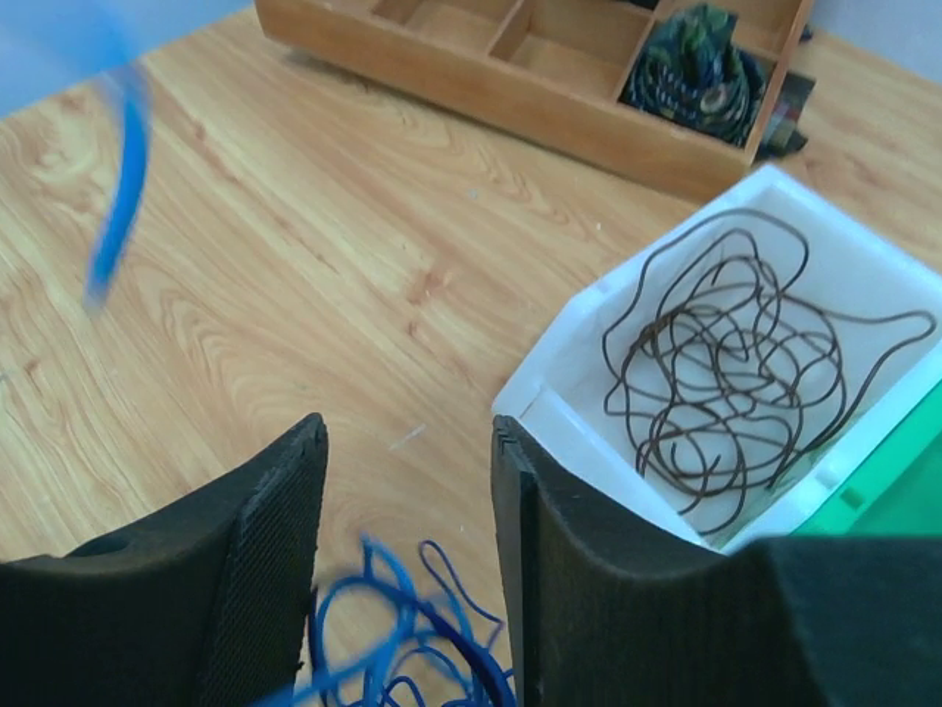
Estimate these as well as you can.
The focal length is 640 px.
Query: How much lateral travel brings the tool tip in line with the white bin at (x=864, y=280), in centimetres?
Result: Right 20.8 centimetres.
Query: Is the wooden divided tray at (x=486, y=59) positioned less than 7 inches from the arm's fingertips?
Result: No.
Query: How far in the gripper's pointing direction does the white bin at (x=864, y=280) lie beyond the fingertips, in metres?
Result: 0.135 metres.
